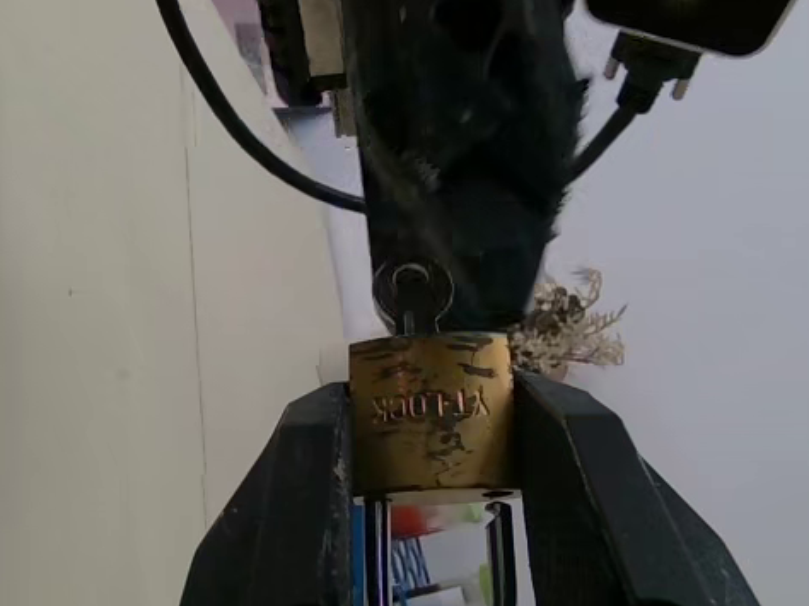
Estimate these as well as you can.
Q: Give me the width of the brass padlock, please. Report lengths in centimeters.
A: roughly 2.2 cm
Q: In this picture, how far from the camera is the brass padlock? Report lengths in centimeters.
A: roughly 9.0 cm
